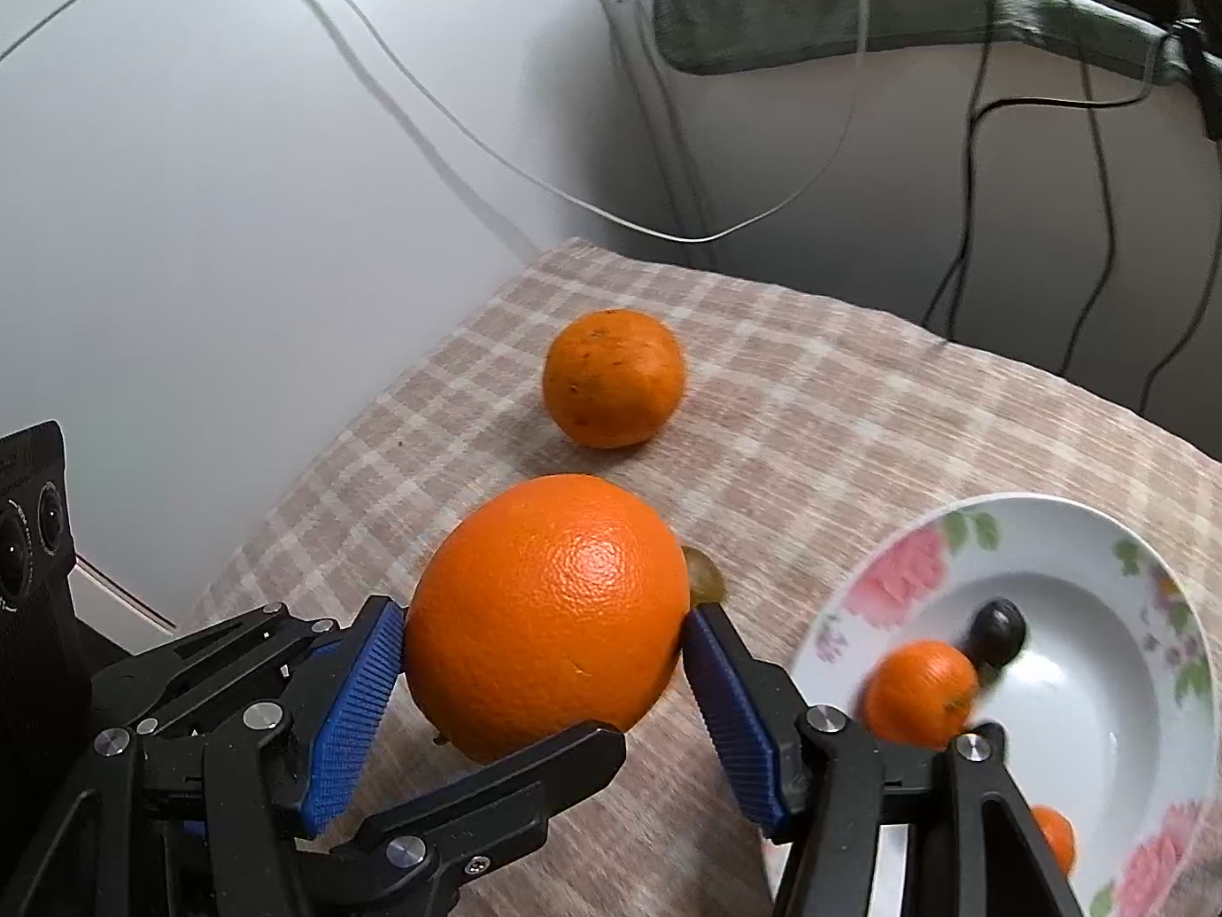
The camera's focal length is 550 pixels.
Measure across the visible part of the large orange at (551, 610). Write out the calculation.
True size ≈ 6.6 cm
Edge pixels: (403, 644), (690, 580)
Apparent size = √((690 - 403)² + (644 - 580)²) = 294 px
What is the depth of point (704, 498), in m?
0.237
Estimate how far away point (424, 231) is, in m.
0.374
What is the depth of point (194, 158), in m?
0.250
